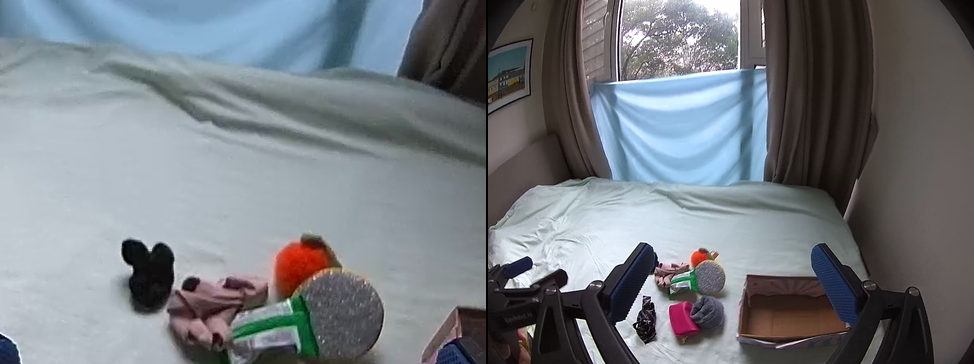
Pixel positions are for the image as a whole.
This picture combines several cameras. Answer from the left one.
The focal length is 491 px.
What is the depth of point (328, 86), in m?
0.827
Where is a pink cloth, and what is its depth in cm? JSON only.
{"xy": [210, 310], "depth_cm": 50.8}
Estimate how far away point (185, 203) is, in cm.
67.8
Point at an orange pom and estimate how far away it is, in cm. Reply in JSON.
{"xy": [302, 261], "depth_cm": 53.6}
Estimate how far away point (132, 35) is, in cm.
100.3
